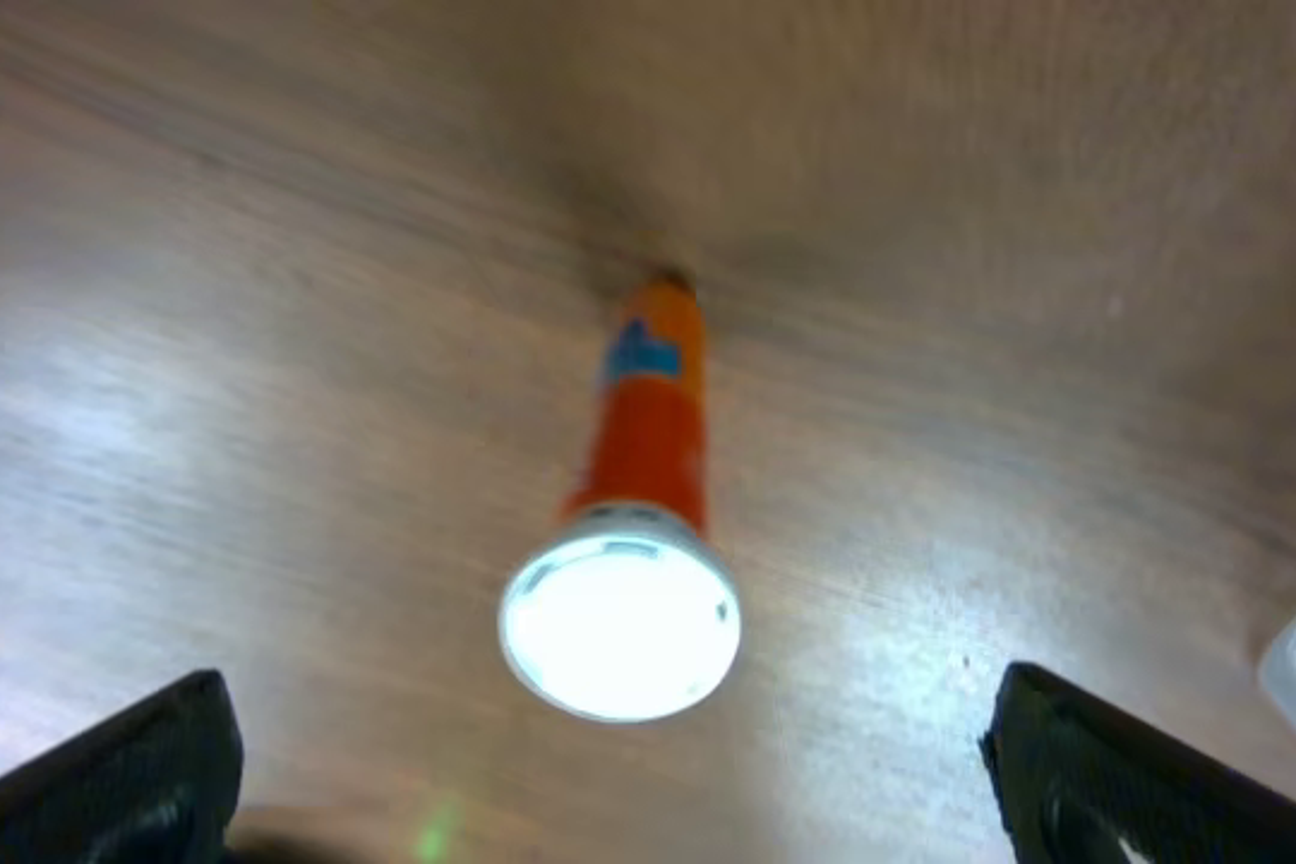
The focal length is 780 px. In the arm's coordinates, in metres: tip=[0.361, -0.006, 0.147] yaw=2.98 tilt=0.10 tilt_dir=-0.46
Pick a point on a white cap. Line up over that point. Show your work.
White cap: pixel (622, 615)
Spot straight below the gripper: (629, 610)
Error right in the picture ~ -0.001 m
Error up in the picture ~ -0.001 m
Picture right, in the arm's axes = (cos(yaw), sin(yaw)) = (cos(2.98), sin(2.98)) = (-0.987, 0.161)
Picture up, in the arm's axes = (-sin(yaw), cos(yaw)) = (-0.161, -0.987)
Move = error right * picture right + error up * picture up = -0.001 * (-0.987, 0.161) + (-0.001) * (-0.161, -0.987) = (0.001, 0.001) m
Target = tip + move = (0.361, -0.006) + (0.001, 0.001) = (0.362, -0.005) m
Distance to move = sqrt(0.001**2 + 0.001**2) = 0.001 m
Lined up before the move (within 0.02 m)? 0.001 < 0.02, so yes
